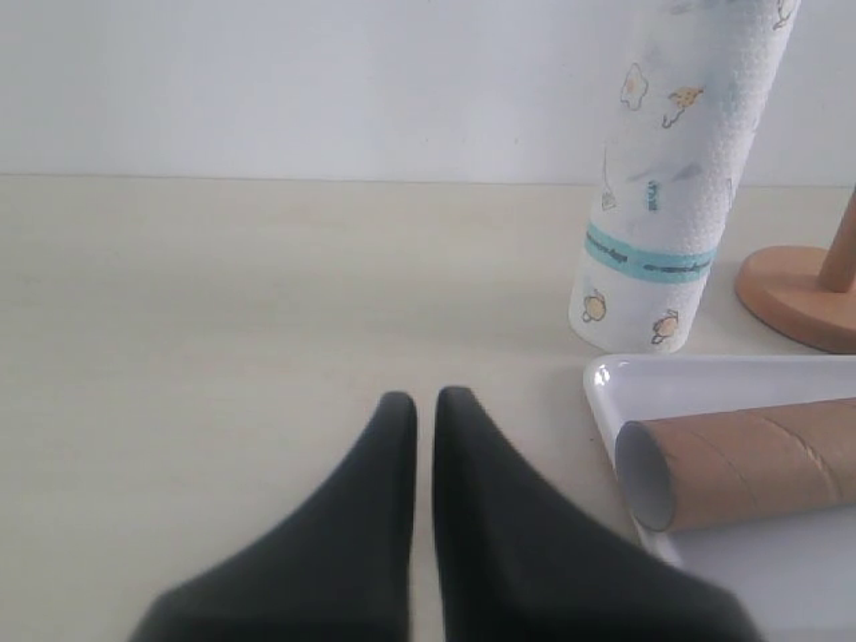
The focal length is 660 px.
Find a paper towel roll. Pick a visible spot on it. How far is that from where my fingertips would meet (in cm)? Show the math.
Where the fingertips would meet: pixel (434, 466), depth ≈ 12.0 cm
Paper towel roll: pixel (670, 174), depth ≈ 37.4 cm
Ahead = object depth - fingertip depth = 37.4 - 12.0 = 25.4 cm
Right of the fingertips ≈ 13.7 cm
Down from the fingertips ≈ -9.8 cm
Total distance = √(ahead² + right² + down²) = √(25.4² + 13.7² + (-9.8)²) = 30.5 cm
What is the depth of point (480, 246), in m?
0.56
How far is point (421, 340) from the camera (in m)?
0.44
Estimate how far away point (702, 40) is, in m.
0.33
